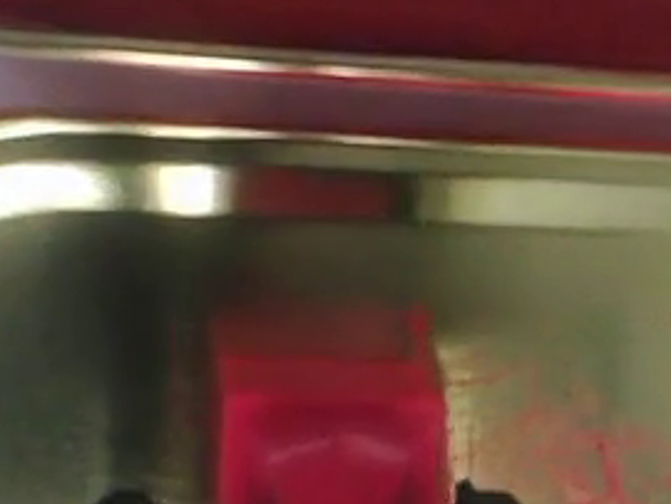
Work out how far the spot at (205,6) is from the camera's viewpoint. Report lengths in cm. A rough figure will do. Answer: 12cm.
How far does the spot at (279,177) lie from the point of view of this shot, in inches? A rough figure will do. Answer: 5in.
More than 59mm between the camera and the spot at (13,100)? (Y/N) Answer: Y.
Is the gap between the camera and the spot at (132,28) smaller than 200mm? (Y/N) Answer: Y.
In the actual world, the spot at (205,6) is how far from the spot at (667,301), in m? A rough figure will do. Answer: 0.06m.
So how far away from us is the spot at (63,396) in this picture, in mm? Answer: 135mm.
